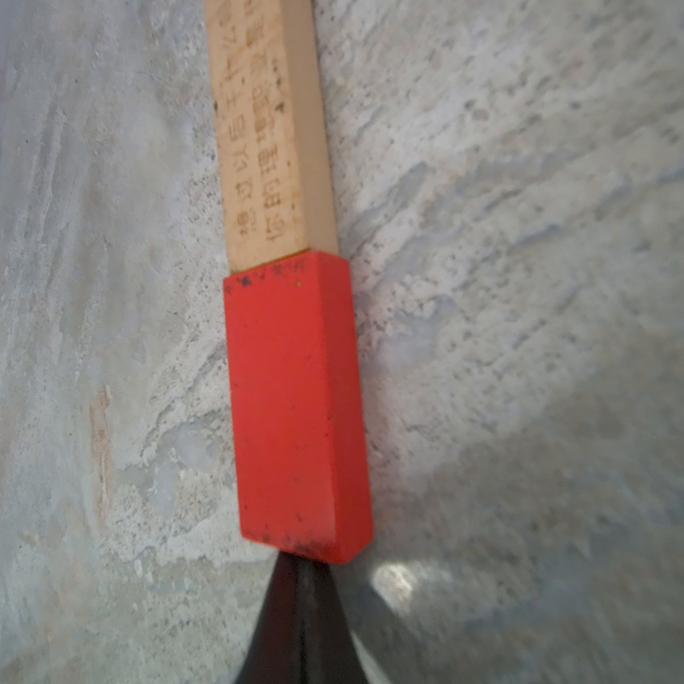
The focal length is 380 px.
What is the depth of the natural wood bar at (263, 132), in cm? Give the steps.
True span ~ 2.8 cm
Endpoints: (216, 137), (325, 126)
Span in pixels = sqrt((325 - 216)**2 + (137 - 126)**2) = 110 px
Distance from the camera = focal length * true span / span in pixels = 380 * 2.8 / 110 = 9.7 cm
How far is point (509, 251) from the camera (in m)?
0.072
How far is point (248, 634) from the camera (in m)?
0.112
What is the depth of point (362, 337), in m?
0.091
